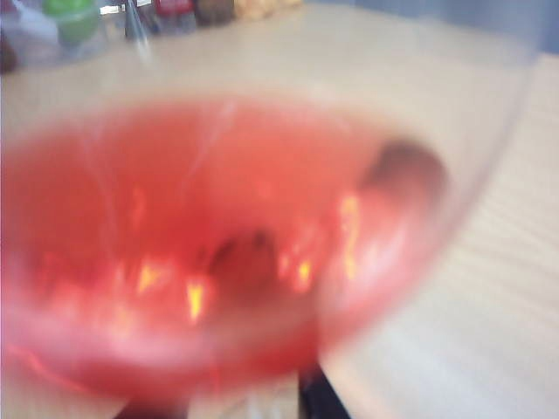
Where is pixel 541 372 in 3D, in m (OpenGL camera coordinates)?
(0.108, -0.069, -0.168)

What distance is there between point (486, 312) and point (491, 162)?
15.9 cm

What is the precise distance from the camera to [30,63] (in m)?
0.546

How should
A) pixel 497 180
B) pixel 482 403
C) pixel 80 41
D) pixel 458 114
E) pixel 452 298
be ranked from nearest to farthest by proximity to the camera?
pixel 482 403
pixel 452 298
pixel 497 180
pixel 458 114
pixel 80 41

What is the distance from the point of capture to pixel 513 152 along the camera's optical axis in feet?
1.064

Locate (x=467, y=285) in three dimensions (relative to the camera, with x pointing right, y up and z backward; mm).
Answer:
(97, -41, -211)

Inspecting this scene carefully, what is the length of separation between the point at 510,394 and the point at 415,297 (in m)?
0.059

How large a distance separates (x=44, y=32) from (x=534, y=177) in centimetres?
59.5

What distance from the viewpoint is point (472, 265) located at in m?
0.222

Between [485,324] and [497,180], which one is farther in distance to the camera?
[497,180]

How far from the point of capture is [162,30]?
0.656m

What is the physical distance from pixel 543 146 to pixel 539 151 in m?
0.013

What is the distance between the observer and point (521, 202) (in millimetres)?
267

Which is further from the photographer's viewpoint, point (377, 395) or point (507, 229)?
point (507, 229)

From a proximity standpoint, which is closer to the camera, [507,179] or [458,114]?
[507,179]

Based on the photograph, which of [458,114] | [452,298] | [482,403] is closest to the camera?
[482,403]

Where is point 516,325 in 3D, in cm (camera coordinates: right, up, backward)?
(10.9, -5.5, -18.8)

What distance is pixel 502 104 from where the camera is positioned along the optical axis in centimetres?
40.5

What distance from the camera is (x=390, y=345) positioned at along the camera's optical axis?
7.26 inches

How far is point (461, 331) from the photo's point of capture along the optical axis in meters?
0.187

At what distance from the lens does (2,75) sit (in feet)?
1.809

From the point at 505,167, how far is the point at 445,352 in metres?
0.186

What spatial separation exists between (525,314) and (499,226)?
7.1cm
